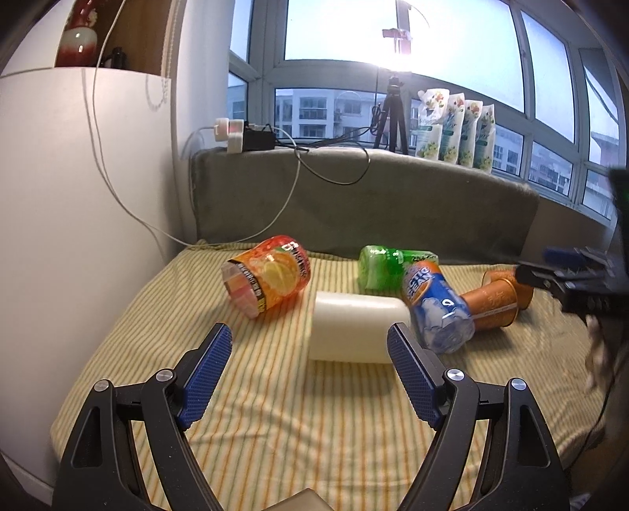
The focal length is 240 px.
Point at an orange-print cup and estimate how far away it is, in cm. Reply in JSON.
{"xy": [267, 281], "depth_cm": 27.7}
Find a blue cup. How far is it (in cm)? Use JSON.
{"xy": [436, 305], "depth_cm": 24.3}
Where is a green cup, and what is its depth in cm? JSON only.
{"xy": [389, 265], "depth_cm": 33.1}
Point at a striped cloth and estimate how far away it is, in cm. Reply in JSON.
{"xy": [275, 413], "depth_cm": 18.4}
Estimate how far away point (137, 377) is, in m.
0.194
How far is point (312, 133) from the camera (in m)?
1.116
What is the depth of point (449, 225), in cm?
45.8
